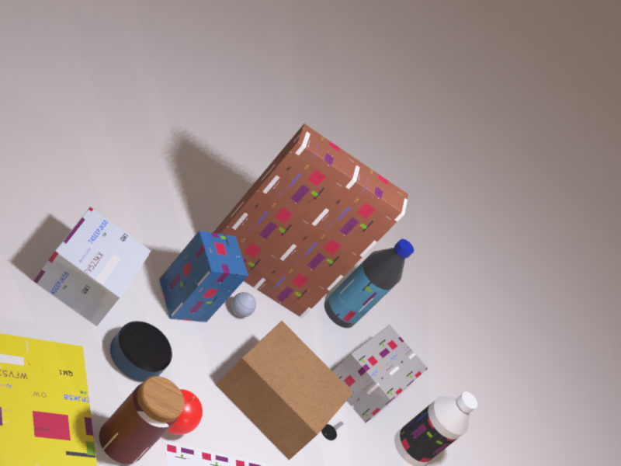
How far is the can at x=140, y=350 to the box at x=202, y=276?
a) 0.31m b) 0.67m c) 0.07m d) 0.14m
d)
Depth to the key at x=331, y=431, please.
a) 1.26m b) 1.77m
b)
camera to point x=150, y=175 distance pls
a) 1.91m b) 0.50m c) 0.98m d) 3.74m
a)
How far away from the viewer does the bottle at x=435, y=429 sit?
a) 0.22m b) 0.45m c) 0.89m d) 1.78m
d)
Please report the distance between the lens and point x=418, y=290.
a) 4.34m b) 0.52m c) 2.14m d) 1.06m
c)
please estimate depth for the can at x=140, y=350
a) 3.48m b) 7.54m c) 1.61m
c)
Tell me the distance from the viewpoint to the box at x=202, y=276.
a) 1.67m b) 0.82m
a)
